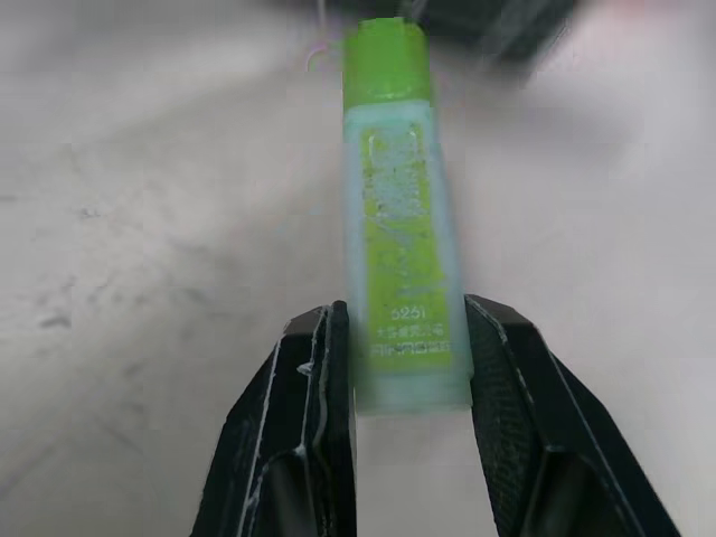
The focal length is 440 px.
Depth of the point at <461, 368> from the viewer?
I'd say 8.2 centimetres.
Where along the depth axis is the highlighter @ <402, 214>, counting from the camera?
9.4 centimetres from the camera.
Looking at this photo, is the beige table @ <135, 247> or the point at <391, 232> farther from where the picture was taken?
That's the beige table @ <135, 247>.
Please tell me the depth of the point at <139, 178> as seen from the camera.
Estimated at 16.7 centimetres.
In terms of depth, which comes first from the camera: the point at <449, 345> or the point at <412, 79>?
The point at <449, 345> is closest.
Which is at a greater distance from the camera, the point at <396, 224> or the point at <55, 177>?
The point at <55, 177> is the more distant one.
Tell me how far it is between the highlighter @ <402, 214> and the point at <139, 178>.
Estimated: 11.9 centimetres.
